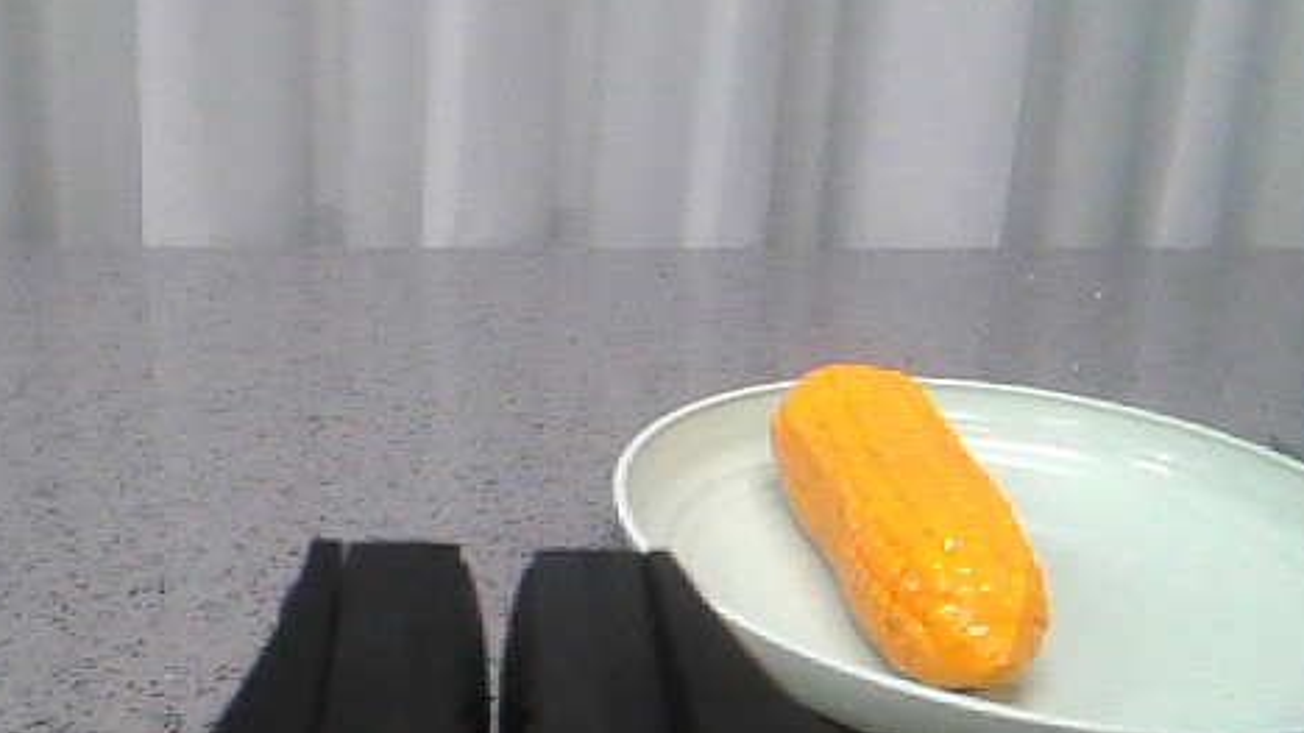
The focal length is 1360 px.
Edge to edge, how wide is the corn near (909, 522) (mm)?
Answer:
43 mm
Depth of the corn near (909, 522) from the viewer (mm)?
Answer:
319 mm
